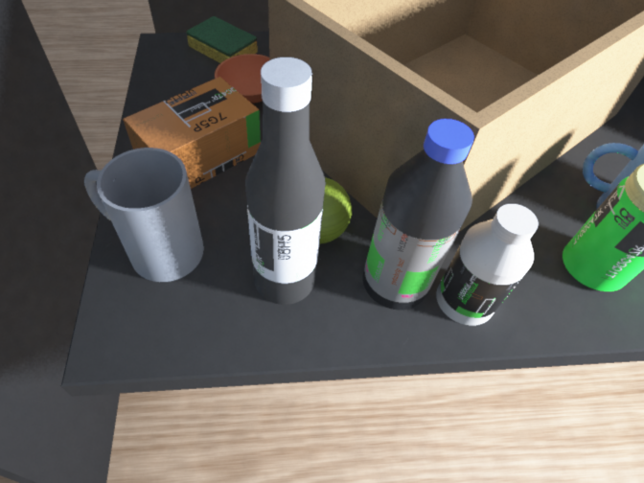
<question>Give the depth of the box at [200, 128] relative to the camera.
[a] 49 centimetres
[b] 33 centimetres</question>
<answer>a</answer>
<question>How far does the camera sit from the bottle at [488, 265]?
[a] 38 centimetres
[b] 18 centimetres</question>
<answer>a</answer>
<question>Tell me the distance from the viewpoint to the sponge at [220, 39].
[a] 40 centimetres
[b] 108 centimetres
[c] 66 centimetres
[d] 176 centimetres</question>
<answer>c</answer>
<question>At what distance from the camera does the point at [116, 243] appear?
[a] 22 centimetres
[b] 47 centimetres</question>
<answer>b</answer>
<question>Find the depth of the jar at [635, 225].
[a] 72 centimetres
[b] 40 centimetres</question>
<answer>b</answer>
